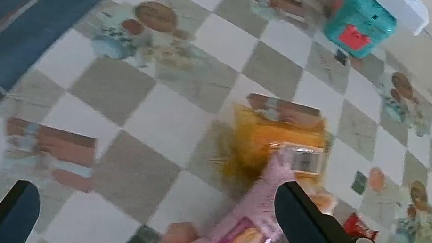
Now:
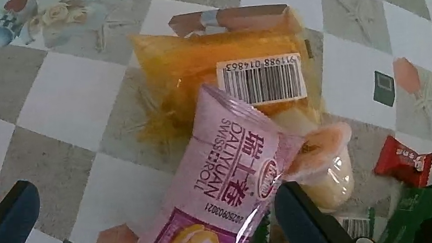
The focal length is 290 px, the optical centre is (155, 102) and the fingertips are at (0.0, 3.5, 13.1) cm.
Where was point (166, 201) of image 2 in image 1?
[237, 211]
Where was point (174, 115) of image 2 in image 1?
[243, 161]
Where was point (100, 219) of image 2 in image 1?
[173, 215]
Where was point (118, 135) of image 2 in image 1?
[200, 162]
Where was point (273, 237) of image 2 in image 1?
out of view
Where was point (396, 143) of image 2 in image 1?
[357, 218]
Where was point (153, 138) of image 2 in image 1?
[222, 171]
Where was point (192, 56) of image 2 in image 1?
[272, 133]
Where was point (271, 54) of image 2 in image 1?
[310, 146]
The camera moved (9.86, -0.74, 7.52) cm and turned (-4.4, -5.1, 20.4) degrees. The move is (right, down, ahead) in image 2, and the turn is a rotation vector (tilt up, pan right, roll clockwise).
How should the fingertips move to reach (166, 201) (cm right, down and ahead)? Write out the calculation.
Same point in image 1: (237, 211)
Lens distortion: too large to triangulate
Depth ~ 12.9 cm
Right of the camera ~ 0.5 cm
Down from the camera ~ 4.6 cm
Offset = (right, down, depth) - fingertips = (0.5, 4.6, 12.9) - (0.0, 3.5, 13.1) = (0.5, 1.1, -0.2) cm
Is that point where the fingertips would close? maybe
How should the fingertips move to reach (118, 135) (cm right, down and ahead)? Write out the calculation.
Same point in image 1: (200, 162)
Lens distortion: small
Without the rotation = (200, 162) rotated by (4.4, 5.1, -20.4) degrees = (240, 116)
Shift in x = 240 - 118 = 122 px
Pixels from centre = 240 - 155 = 85 px
Depth = (focal length * move right - pixels from centre * move ahead) / shift = (290 * 9.86 - 85 * 7.52) / 122 = (2859.4 - 639.2) / 122 = 2220.2 / 122 = 18.2 cm
Right of the camera = (x - centre x) * depth / focal length = (118 - 155) * 18.2 / 290 = -2.3 cm
Down from the camera = (y - centre y) * depth / focal length = (135 - 102) * 18.2 / 290 = 2.1 cm
Offset = (right, down, depth) - fingertips = (-2.3, 2.1, 18.2) - (0.0, 3.5, 13.1) = (-2.3, -1.4, 5.1) cm
Is that point where the fingertips would close? no
